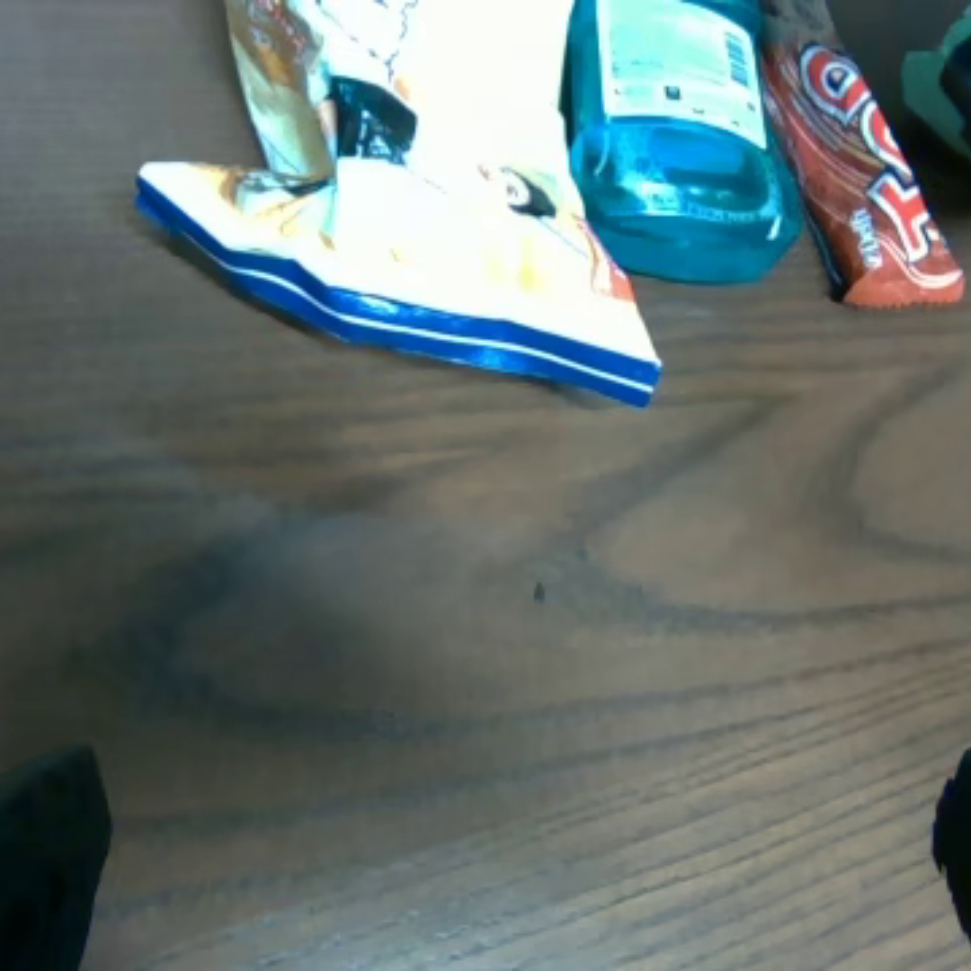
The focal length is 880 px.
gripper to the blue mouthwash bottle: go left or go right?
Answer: Easy: right.
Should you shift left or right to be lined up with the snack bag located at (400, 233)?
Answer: Left, judging by the image.
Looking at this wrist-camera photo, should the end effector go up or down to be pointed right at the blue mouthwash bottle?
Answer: The answer is up.
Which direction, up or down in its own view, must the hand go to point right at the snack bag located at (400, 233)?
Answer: Up, as the camera sees it.
